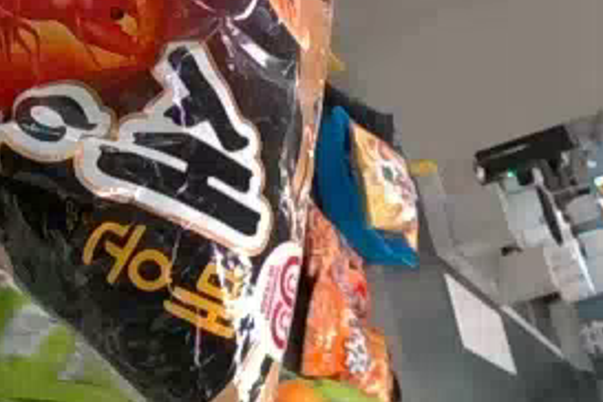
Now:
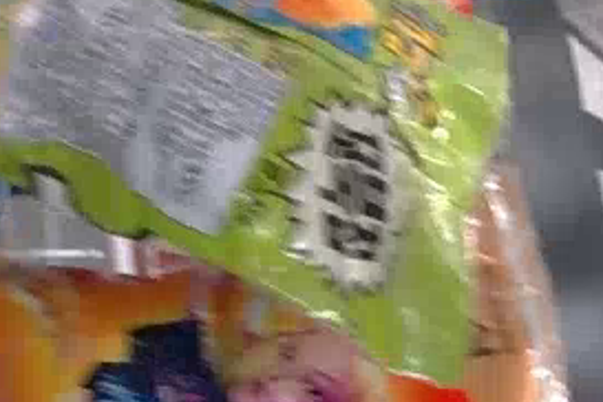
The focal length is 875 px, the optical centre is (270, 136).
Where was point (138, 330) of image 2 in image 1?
out of view
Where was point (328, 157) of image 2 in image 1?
out of view
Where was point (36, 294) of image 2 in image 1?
out of view
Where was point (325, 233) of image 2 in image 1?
out of view
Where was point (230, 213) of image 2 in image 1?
out of view
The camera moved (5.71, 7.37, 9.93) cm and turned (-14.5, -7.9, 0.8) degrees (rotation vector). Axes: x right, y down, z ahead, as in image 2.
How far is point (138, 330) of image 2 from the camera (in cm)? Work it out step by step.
In image 1: out of view, so can't triangulate
Depth ≈ 25.8 cm
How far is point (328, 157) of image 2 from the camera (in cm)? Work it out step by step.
In image 1: out of view, so can't triangulate
Depth ≈ 21.1 cm
